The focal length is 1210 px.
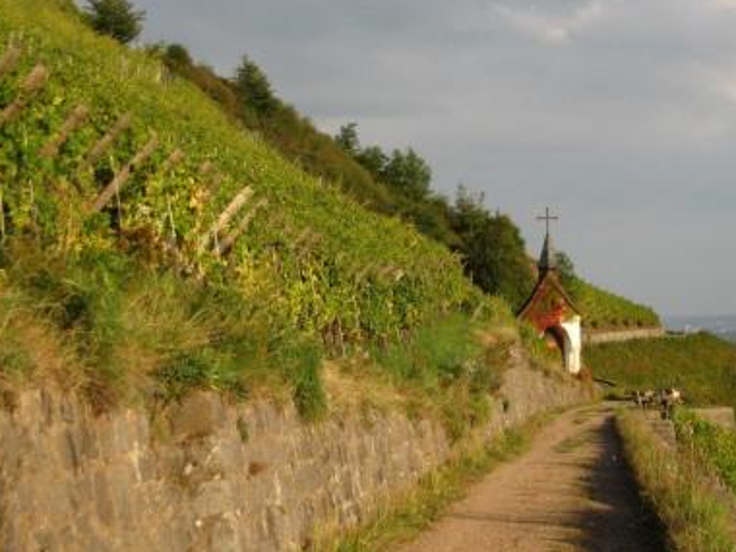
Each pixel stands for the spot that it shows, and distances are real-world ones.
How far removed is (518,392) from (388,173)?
125 feet

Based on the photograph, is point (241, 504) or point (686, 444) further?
point (686, 444)

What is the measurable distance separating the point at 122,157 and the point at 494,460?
10.9m

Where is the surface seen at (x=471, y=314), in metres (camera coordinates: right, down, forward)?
(2.56, 0.96, 29.86)

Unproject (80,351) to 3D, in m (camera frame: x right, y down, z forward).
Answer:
(-1.66, 0.43, 6.96)

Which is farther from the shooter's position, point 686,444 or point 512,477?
point 686,444

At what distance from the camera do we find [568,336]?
2443 inches

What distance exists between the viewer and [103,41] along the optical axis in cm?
4064

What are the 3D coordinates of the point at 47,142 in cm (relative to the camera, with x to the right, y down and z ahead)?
(-250, -104, 938)

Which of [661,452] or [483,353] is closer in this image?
[661,452]

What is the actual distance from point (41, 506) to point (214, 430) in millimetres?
2317

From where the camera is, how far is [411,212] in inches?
2235

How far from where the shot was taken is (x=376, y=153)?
222ft

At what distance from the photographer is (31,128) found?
928cm

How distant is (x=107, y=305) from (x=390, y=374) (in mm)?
9121

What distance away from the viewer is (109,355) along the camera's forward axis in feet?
23.1

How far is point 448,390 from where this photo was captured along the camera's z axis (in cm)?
1926

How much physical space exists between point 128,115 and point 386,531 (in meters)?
4.75

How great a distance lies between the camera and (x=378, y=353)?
684 inches

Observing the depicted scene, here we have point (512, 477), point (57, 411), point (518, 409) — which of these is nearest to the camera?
point (57, 411)

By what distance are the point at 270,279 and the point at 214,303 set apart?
3.18m

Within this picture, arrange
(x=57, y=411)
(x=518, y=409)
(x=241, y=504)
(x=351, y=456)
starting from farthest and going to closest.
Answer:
1. (x=518, y=409)
2. (x=351, y=456)
3. (x=241, y=504)
4. (x=57, y=411)

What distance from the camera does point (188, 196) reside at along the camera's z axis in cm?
1169
